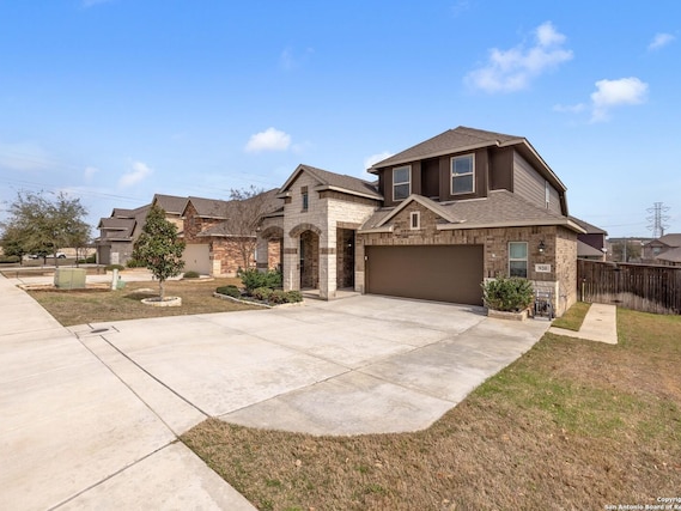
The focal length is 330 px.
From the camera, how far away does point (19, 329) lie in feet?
27.7

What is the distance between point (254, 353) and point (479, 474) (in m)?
4.83

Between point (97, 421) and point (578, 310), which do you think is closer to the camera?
point (97, 421)

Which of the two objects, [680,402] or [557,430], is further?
[680,402]

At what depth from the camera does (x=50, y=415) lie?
415 cm

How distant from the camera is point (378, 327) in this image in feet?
31.9

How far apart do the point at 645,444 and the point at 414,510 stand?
3.22m

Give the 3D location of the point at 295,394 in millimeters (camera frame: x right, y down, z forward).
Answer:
(-714, 2142, 5037)

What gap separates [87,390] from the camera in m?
4.92

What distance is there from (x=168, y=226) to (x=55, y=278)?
914cm

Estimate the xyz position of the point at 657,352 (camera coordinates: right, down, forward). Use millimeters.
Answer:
(7423, 2277, 8110)

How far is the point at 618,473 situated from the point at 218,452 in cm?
418

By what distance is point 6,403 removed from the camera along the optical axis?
445cm

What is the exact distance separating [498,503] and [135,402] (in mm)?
4606

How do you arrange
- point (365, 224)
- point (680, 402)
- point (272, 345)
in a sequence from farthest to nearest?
point (365, 224) > point (272, 345) > point (680, 402)

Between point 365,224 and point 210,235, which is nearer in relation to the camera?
point 365,224

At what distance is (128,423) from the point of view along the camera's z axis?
13.1 ft

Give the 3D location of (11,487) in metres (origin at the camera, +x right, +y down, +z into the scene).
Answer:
(-3.05, 2.15, 2.88)

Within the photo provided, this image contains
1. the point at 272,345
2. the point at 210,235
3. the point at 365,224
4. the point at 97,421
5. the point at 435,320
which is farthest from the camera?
the point at 210,235

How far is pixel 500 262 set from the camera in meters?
12.5

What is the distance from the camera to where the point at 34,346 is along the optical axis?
7065 mm

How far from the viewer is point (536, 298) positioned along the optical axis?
11.6 meters

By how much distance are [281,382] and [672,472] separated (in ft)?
15.8
